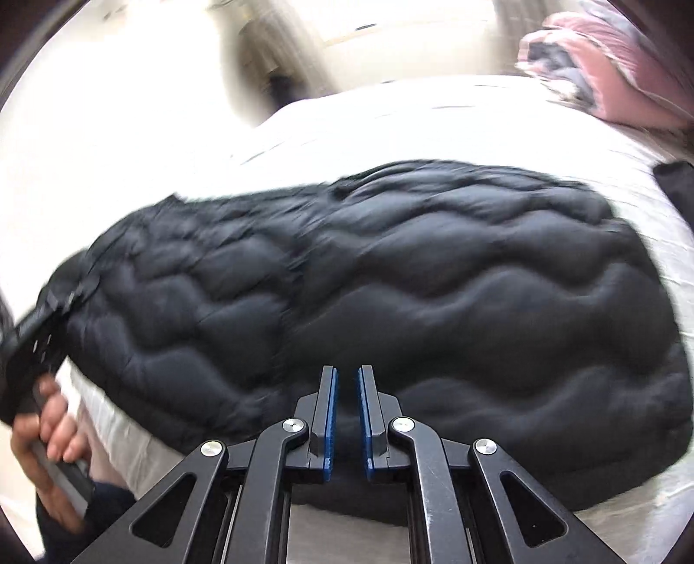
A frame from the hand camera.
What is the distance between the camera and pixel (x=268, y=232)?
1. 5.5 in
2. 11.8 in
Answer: 2
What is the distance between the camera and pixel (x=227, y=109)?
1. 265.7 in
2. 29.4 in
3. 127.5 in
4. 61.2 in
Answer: 4
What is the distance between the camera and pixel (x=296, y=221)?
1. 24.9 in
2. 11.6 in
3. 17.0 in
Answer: 2
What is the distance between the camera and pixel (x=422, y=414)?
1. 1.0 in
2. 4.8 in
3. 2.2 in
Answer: 2
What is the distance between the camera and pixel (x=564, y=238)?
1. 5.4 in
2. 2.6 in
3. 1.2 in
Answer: 1
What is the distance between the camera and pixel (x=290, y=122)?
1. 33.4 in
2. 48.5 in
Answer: 1
